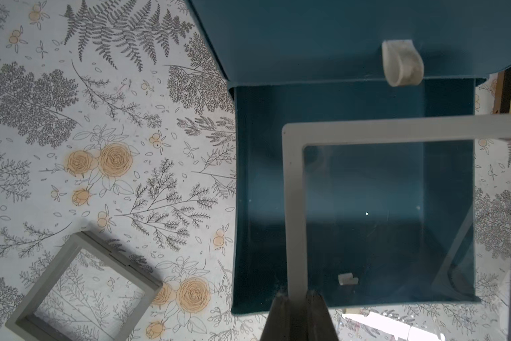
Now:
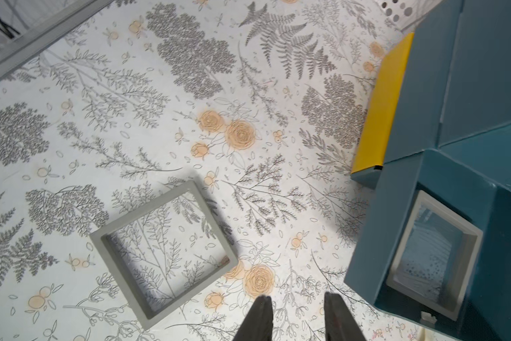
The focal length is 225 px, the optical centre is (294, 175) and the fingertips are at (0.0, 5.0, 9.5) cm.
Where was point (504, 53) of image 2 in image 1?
out of view
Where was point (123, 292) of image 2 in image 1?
out of view
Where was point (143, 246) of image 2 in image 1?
[67, 309]
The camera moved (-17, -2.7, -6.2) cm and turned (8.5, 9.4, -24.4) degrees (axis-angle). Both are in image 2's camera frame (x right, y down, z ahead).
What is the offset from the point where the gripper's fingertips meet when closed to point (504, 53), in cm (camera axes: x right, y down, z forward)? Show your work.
In image 1: out of view, so can't triangulate
Estimated depth ≈ 17.2 cm
Right of the camera ≈ 16.1 cm
Down from the camera ≈ -8.8 cm
From the fingertips = (right, down, depth) - fingertips = (16.1, -8.8, 17.2) - (0.0, 5.0, 9.5) = (16.1, -13.8, 7.7) cm
Would closing now pinch that exact spot? no
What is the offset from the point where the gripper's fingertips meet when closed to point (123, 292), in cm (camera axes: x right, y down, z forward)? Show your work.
In image 1: out of view, so can't triangulate
Estimated depth ≈ 22.9 cm
Right of the camera ≈ -17.5 cm
Down from the camera ≈ 11.1 cm
From the fingertips = (right, down, depth) - fingertips = (-17.5, 11.1, 22.9) - (0.0, 5.0, 9.5) = (-17.5, 6.1, 13.4) cm
Would closing now pinch that exact spot? no
